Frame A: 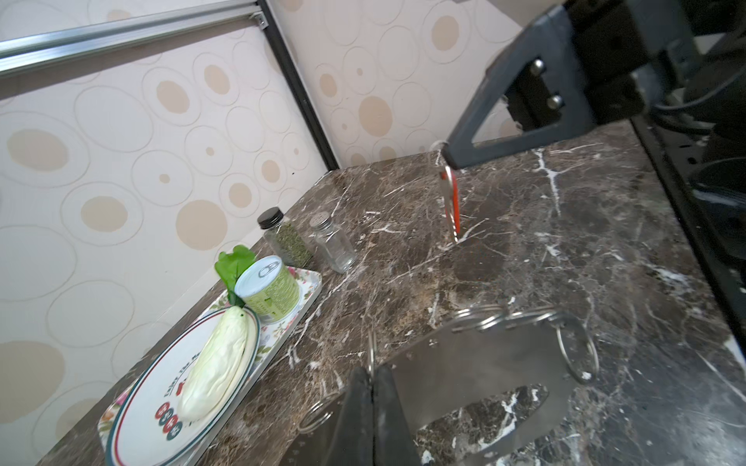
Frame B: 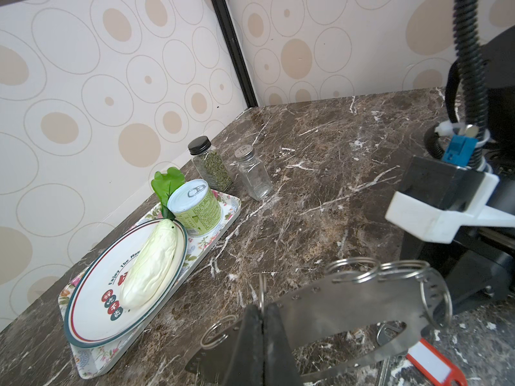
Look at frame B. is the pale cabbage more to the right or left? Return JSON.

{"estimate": "left"}

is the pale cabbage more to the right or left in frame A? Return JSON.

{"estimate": "left"}

